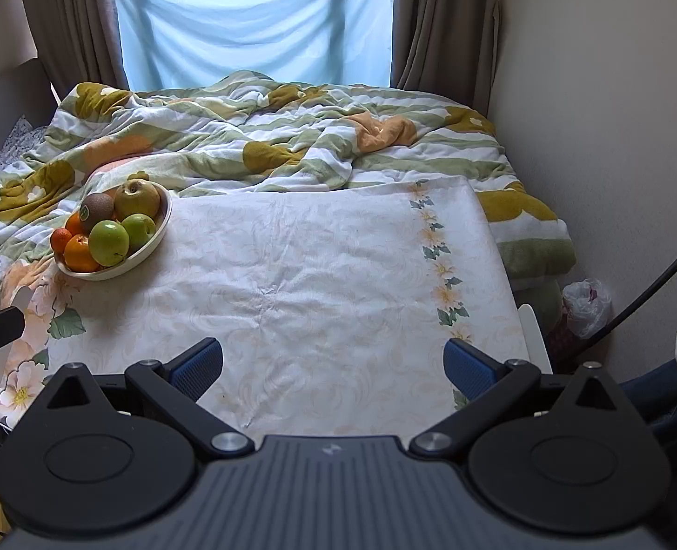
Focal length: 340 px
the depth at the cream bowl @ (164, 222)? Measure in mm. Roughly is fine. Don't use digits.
Four hundred seven millimetres
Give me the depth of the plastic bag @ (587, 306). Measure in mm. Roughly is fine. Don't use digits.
Six hundred eighty-six millimetres
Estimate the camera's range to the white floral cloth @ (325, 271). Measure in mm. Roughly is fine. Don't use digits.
Four hundred nine millimetres
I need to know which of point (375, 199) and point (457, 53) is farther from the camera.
Point (457, 53)
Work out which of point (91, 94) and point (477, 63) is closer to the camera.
Point (91, 94)
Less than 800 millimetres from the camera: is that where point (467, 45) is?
No
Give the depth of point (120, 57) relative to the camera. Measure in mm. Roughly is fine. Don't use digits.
One thousand one hundred fourteen millimetres
